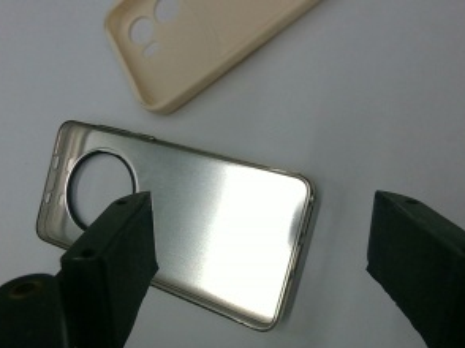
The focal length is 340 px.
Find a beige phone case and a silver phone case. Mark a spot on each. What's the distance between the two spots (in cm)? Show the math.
Beige phone case: at (181, 40), depth ≈ 21.3 cm
Silver phone case: at (231, 204), depth ≈ 19.2 cm
Gap in the image plane ≈ 10.6 cm
Depth gap = 21.3 − 19.2 = 2.1 cm
Distance = √(gap in the image plane² + depth gap²) = √(10.6² + 2.1²) = 10.8 cm
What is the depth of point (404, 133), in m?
0.161
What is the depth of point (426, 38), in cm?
16.1
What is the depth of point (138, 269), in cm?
8.4
